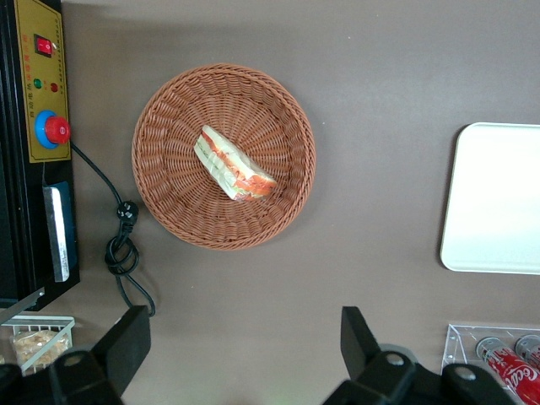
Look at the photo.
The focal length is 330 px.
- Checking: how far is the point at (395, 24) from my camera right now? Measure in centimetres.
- Roughly 52.5 cm.
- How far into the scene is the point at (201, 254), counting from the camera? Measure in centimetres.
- Roughly 60.4 cm.
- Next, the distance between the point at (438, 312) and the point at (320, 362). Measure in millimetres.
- Roughly 247 mm.
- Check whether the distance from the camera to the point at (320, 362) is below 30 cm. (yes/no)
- No.
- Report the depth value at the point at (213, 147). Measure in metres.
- Roughly 0.495 m.
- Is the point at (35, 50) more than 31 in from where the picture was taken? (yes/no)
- No.
